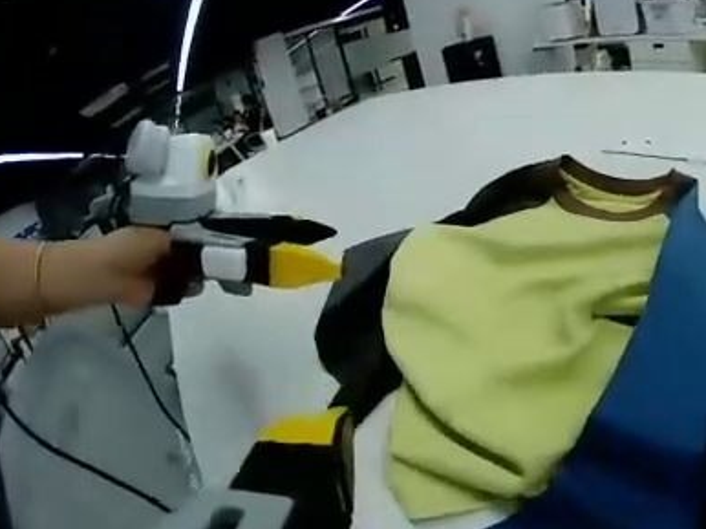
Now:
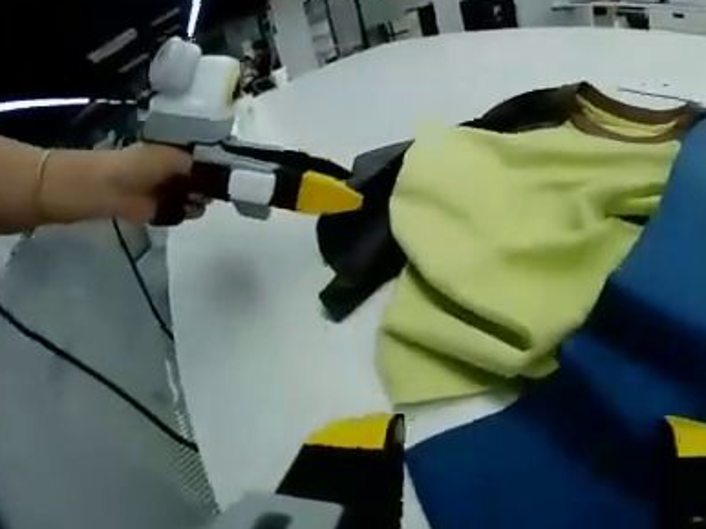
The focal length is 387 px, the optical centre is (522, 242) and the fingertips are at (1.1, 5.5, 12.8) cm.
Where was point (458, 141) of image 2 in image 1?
[446, 241]
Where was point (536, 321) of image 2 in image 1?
[529, 448]
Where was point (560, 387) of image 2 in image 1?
[554, 506]
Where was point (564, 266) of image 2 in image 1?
[554, 383]
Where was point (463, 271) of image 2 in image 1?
[459, 397]
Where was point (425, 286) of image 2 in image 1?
[424, 410]
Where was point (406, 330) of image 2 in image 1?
[413, 457]
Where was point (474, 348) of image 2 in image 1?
[475, 474]
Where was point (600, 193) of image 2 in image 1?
[587, 296]
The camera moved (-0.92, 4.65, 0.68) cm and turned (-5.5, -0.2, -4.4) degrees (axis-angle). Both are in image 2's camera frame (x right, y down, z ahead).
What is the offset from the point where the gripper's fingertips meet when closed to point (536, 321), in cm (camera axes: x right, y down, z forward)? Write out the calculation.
Match in image 1: (529, 448)
Lens distortion: too large to triangulate
Estimated depth ≈ 16.7 cm
Right of the camera = (x - centre x) × depth / focal length = (536 - 522) × 16.7 / 387 = 0.6 cm
Down from the camera = (y - centre y) × depth / focal length = (321 - 242) × 16.7 / 387 = 3.4 cm
From the fingertips = (right, down, depth) - fingertips = (0.6, 3.4, 16.7) - (1.1, 5.5, 12.8) = (-0.5, -2.1, 3.9) cm
Is that point where the fingertips would close? no
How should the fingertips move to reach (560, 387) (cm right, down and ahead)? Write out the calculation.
Match in image 1: (554, 506)
Lens distortion: too large to triangulate
Estimated depth ≈ 15.0 cm
Right of the camera ≈ 1.6 cm
Down from the camera ≈ 5.9 cm
From the fingertips = (right, down, depth) - fingertips = (1.6, 5.9, 15.0) - (1.1, 5.5, 12.8) = (0.5, 0.4, 2.2) cm
Is that point where the fingertips would close? no
